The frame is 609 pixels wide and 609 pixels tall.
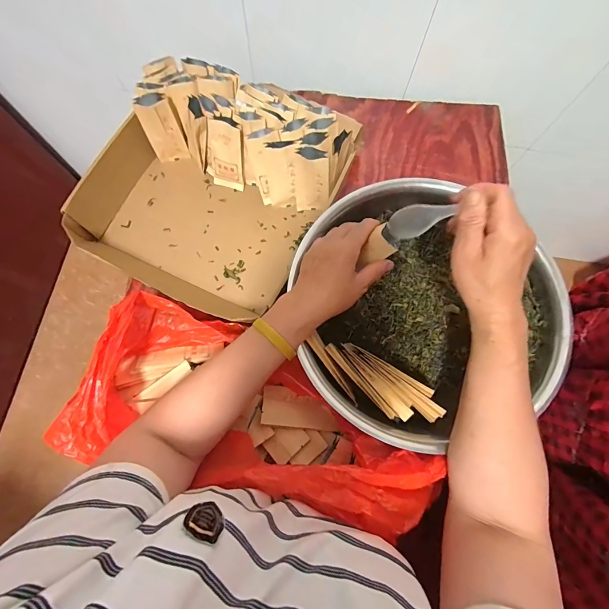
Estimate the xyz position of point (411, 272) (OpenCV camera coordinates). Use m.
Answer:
(0.145, -0.043, 0.445)

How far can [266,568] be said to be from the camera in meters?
0.241

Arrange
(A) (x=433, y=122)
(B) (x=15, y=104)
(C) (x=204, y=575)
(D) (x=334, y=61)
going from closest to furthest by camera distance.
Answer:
1. (C) (x=204, y=575)
2. (A) (x=433, y=122)
3. (D) (x=334, y=61)
4. (B) (x=15, y=104)

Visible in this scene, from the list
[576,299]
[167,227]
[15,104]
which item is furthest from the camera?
[15,104]

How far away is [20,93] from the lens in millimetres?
865

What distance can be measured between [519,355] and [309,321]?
0.200 metres

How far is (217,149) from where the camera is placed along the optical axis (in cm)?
49.0

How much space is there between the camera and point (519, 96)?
664 mm

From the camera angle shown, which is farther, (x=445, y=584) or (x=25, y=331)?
(x=25, y=331)

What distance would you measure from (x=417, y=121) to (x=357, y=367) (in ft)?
1.501

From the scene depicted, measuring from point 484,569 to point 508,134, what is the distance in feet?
2.570

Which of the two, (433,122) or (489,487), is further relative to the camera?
(433,122)

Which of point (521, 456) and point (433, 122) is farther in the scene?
point (433, 122)

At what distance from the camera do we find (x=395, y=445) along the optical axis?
36.3 centimetres

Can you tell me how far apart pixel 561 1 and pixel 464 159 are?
32.9cm

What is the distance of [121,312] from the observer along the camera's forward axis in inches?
14.27

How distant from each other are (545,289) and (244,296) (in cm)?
40.8

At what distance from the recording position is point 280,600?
230 mm

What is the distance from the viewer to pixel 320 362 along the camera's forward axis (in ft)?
1.289

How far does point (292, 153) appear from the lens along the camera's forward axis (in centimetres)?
44.7

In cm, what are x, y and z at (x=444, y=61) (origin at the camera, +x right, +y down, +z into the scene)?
(28.5, -49.5, 66.5)

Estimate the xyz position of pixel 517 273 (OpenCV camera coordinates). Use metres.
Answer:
(0.188, -0.027, 0.287)

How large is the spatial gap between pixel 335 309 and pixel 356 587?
9.33 inches
